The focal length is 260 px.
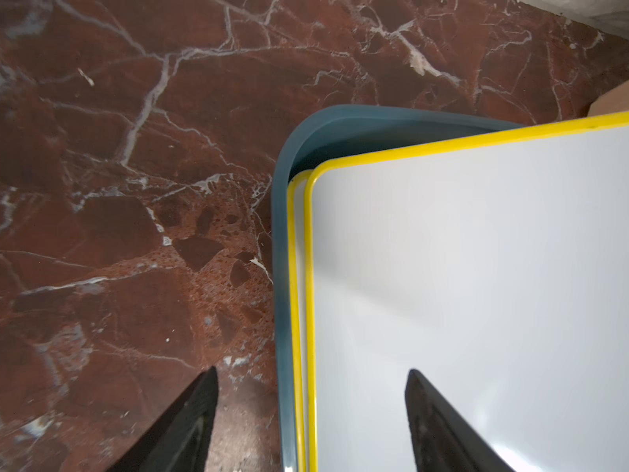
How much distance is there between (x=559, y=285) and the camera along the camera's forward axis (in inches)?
4.84

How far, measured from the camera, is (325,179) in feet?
0.438

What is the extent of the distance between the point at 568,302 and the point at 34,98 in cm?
31.1

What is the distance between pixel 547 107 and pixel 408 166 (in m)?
0.336

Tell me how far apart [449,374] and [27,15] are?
1.038 feet

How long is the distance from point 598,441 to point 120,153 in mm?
302

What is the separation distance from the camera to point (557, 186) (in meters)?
0.119

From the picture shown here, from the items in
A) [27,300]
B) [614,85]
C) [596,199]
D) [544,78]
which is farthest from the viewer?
[614,85]

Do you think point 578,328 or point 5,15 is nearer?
point 578,328

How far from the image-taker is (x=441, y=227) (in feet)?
0.421

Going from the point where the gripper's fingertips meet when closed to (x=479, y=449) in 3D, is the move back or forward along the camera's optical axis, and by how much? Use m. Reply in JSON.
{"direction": "back", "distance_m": 0.032}

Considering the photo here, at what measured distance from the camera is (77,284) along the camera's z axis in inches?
6.31

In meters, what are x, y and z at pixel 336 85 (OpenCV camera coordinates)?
(0.019, -0.123, 0.232)

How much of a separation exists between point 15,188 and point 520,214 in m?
0.275

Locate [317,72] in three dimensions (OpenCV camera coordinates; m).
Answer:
(0.002, -0.132, 0.227)

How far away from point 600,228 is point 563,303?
0.034m

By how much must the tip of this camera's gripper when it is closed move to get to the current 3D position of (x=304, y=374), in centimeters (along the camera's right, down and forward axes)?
(-0.3, 1.7, 4.3)

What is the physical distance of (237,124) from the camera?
201mm

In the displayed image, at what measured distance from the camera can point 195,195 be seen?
0.187 metres

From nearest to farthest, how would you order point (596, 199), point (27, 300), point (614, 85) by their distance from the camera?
point (596, 199), point (27, 300), point (614, 85)

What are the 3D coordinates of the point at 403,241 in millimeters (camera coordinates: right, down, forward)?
(43, 3, 131)

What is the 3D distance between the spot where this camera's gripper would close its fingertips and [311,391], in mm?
50

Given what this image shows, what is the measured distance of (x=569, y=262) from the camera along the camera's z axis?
12.1 cm

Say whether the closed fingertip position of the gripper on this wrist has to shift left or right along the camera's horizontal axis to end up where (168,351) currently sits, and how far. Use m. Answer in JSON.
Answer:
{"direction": "left", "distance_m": 0.096}

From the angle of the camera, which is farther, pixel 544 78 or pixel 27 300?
pixel 544 78

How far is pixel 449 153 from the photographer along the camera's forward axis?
126mm

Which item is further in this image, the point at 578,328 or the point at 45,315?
the point at 45,315
